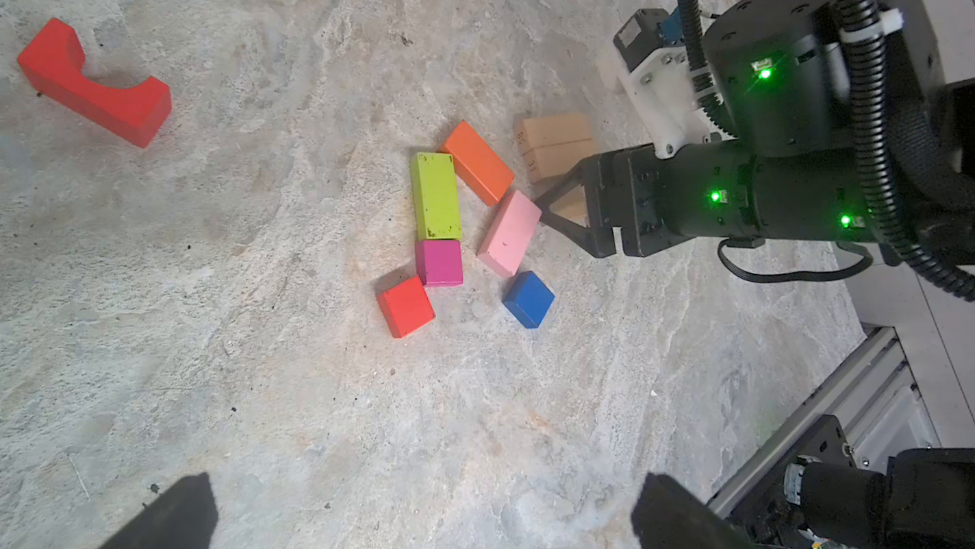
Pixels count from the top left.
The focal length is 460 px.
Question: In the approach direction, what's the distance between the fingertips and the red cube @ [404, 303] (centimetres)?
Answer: ~19.2 cm

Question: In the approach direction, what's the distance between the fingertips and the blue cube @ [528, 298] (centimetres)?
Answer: ~23.0 cm

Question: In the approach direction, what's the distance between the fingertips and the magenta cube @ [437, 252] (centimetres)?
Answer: ~22.1 cm

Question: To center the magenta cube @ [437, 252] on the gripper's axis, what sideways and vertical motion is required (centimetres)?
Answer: Right by 1.2 cm; down by 6.7 cm

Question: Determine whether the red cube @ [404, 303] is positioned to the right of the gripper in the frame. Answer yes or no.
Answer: No

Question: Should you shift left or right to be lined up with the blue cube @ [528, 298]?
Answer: Right

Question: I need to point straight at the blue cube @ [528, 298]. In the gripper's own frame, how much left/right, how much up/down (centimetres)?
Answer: Right by 8.2 cm; down by 10.9 cm

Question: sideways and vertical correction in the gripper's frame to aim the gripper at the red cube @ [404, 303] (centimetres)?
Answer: Left by 1.0 cm; down by 8.7 cm

